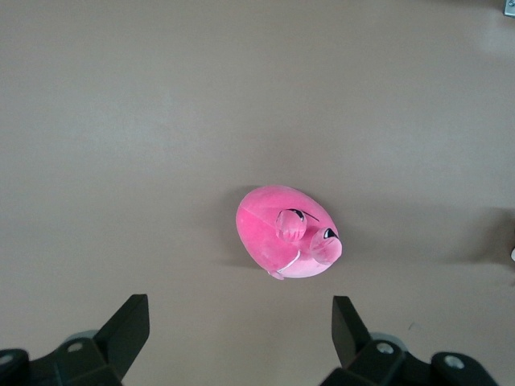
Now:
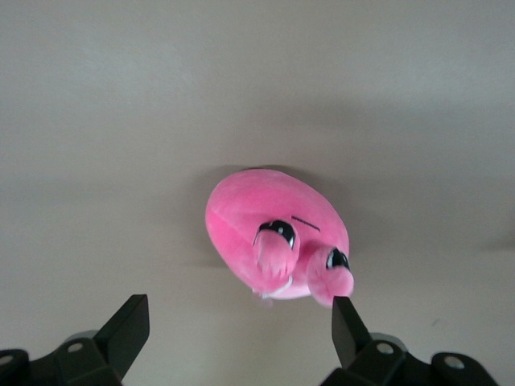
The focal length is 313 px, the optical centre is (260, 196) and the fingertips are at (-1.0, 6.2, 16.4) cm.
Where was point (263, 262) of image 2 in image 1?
[283, 228]
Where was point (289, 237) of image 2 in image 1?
[300, 216]
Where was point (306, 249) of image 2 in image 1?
[310, 230]
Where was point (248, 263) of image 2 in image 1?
[269, 243]
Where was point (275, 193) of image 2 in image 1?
[289, 196]
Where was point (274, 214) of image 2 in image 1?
[290, 206]
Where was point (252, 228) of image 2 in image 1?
[273, 216]
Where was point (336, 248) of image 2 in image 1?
[330, 228]
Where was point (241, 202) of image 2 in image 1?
[266, 201]
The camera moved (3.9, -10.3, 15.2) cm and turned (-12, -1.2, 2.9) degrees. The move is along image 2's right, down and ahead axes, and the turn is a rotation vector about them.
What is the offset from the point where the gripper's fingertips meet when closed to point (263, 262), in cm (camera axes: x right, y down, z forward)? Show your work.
Match in image 1: (283, 228)
Lens distortion: small
Corrected for the turn = (283, 228) rotated by (12, 1.2, -2.9) degrees = (290, 161)
Disparity in y = 161 - 262 = -101 px
Pixels from centre = 161 - 196 = -35 px
Depth = (focal length * move down - pixels from centre * move ahead) / disparity = (313 * (-10.3) - (-35) * 15.2) / (-101) = (-3223.9 - (-532)) / (-101) = -2691.9 / (-101) = 26.7 cm
Right of the camera = (x - centre x) * depth / focal length = (263 - 260) * 26.7 / 313 = 0.3 cm
Down from the camera = (y - centre y) * depth / focal length = (262 - 196) * 26.7 / 313 = 5.6 cm
Offset = (right, down, depth) - fingertips = (0.3, 5.6, 26.7) - (-1.0, 6.2, 16.4) = (1.3, -0.6, 10.3) cm
Between the fingers? no
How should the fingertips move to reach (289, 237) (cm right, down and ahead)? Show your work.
Match in image 1: (300, 216)
Lens distortion: small
Corrected for the turn = (300, 216) rotated by (12, 1.2, -2.9) degrees = (306, 148)
Disparity in y = 148 - 237 = -89 px
Pixels from centre = 148 - 196 = -48 px
Depth = (focal length * move down - pixels from centre * move ahead) / disparity = (313 * (-10.3) - (-48) * 15.2) / (-89) = (-3223.9 - (-729.6)) / (-89) = -2494.3 / (-89) = 28.0 cm
Right of the camera = (x - centre x) * depth / focal length = (289 - 260) * 28.0 / 313 = 2.6 cm
Down from the camera = (y - centre y) * depth / focal length = (237 - 196) * 28.0 / 313 = 3.7 cm
Offset = (right, down, depth) - fingertips = (2.6, 3.7, 28.0) - (-1.0, 6.2, 16.4) = (3.6, -2.5, 11.6) cm
Between the fingers? no
